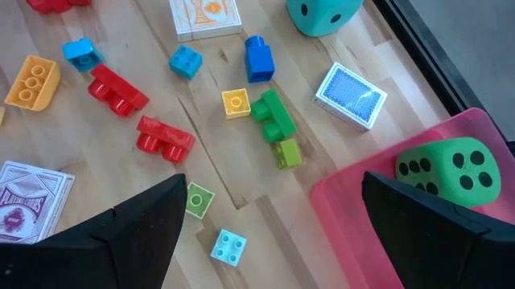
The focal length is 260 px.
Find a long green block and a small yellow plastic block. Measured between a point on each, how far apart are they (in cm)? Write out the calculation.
Long green block: at (269, 112), depth ≈ 34.0 cm
Small yellow plastic block: at (33, 89), depth ≈ 30.6 cm
Gap across the image ≈ 28.0 cm
Depth gap = 34.0 − 30.6 = 3.4 cm
Straight-line distance = √(gap across the image² + depth gap²) = √(28.0² + 3.4²) = 28.2 cm
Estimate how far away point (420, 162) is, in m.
0.316
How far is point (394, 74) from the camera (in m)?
0.410
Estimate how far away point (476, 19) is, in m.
1.618
